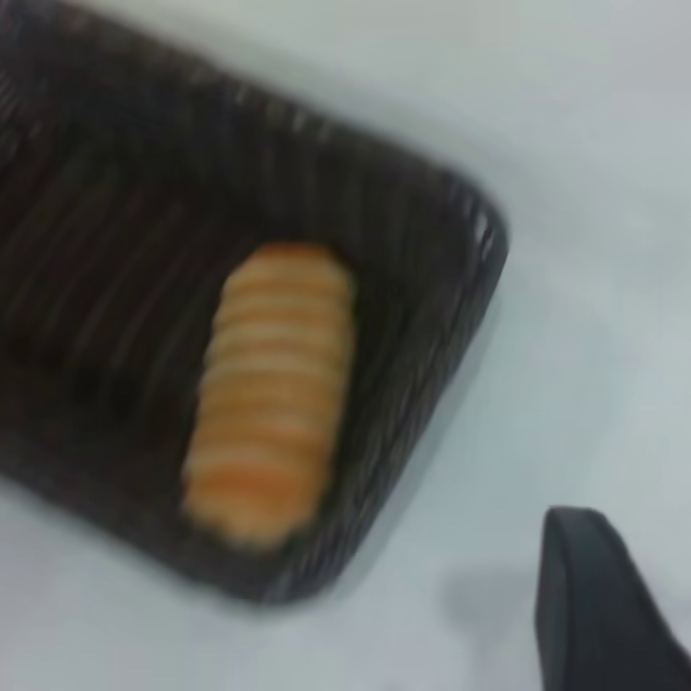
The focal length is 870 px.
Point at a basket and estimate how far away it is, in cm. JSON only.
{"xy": [62, 231], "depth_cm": 46.1}
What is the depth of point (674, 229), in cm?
43.9
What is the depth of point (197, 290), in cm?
44.6
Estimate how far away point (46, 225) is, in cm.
46.3
